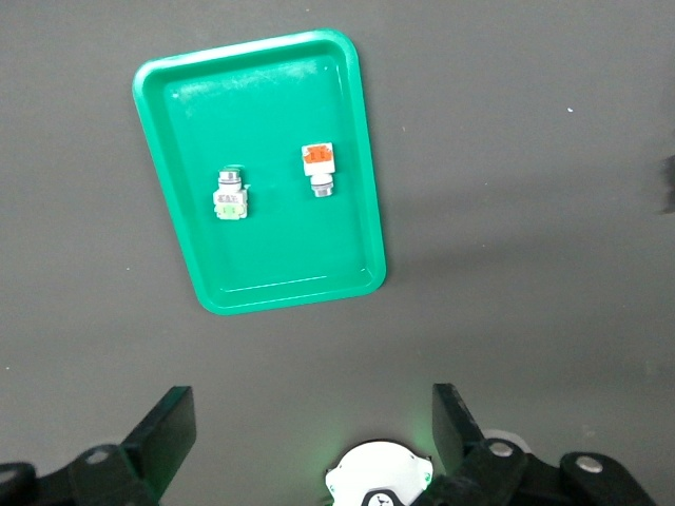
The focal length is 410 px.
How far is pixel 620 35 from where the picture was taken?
476mm

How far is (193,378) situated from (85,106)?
0.413 meters

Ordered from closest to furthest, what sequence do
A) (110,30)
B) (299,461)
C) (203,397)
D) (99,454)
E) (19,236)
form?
(99,454) → (110,30) → (19,236) → (203,397) → (299,461)

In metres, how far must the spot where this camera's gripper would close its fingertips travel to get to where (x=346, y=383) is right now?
0.505

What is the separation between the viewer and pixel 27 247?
1.848 ft

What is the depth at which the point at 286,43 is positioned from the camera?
0.458 m

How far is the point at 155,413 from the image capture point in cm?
12.8

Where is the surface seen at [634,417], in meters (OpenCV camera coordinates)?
(0.493, 0.269, 0.679)

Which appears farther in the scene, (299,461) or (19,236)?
(299,461)

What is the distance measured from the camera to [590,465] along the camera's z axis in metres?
0.096

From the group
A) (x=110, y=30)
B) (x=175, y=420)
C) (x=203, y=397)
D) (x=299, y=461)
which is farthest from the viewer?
(x=299, y=461)

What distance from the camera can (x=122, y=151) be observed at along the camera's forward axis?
1.702 ft

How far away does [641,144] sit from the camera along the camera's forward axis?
520 millimetres

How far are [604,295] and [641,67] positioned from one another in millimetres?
306

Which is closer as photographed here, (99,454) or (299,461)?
(99,454)

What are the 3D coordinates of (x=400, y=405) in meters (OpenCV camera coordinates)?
(0.097, 0.242, 0.666)

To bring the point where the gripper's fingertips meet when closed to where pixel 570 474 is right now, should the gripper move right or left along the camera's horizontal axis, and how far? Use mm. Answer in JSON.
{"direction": "right", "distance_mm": 64}

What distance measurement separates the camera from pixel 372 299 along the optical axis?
59.7cm

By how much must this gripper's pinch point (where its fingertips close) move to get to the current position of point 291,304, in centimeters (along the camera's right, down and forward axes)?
(-5.8, 0.3, 40.4)

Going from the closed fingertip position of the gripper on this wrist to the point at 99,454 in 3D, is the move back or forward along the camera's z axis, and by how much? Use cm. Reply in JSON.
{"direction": "back", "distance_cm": 5.9}

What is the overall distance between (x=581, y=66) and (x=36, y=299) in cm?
79.7

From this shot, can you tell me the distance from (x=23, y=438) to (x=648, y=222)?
102.7 centimetres

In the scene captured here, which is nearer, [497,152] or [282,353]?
[497,152]

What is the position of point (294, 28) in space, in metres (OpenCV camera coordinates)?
(-0.053, -0.265, 0.471)

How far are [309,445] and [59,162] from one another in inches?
22.36

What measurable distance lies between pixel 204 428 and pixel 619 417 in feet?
2.285

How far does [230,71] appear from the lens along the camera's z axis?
48.6 centimetres
